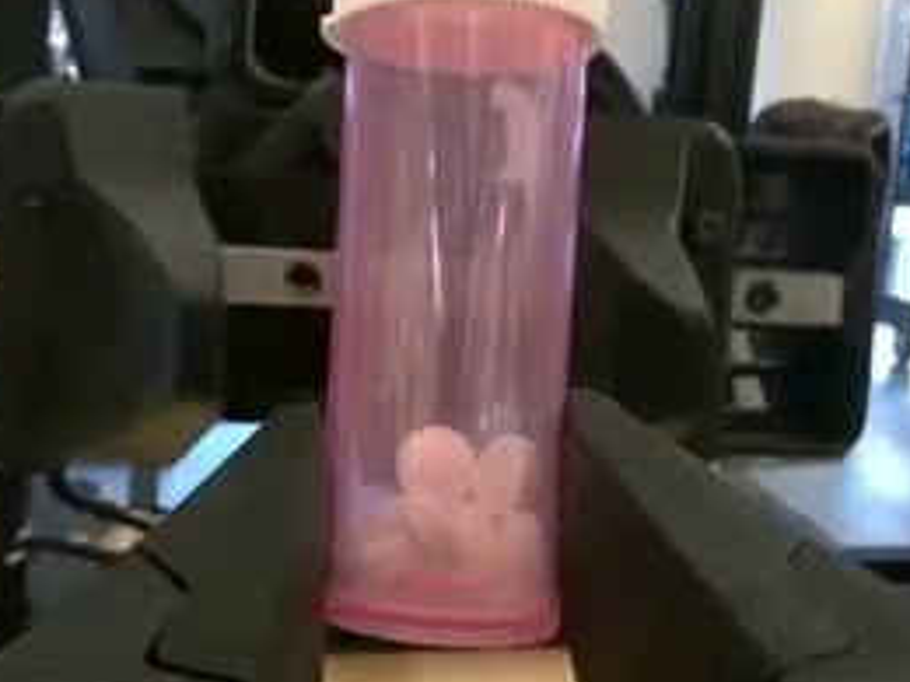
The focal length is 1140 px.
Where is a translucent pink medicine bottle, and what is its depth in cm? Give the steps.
Location: (470, 1)
Edge pixels: (338, 285), (573, 287)
Apparent span = √((573 − 338)² + (287 − 285)²) = 235 px
True span ≈ 2.1 cm
Distance from the camera = focal length × true span / apparent span = 1140 × 2.1 / 235 = 10.2 cm
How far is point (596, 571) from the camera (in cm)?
8.6
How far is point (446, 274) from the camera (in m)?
0.10
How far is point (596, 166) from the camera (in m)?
0.18
